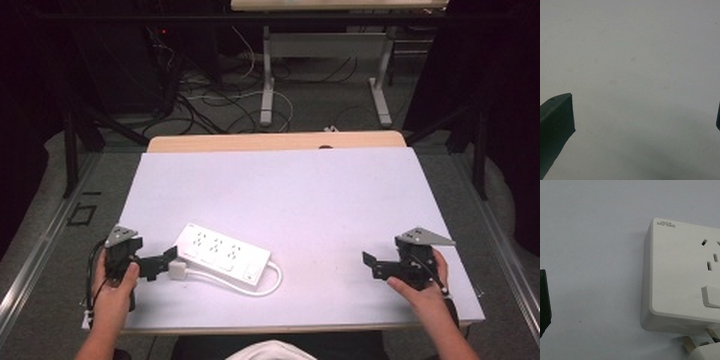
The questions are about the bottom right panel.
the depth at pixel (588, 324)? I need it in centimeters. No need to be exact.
15 cm
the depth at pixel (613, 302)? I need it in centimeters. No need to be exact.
16 cm
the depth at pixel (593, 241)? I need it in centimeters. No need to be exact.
19 cm
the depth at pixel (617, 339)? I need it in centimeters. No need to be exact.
14 cm
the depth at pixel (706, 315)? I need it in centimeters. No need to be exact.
13 cm
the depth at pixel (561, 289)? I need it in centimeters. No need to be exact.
16 cm
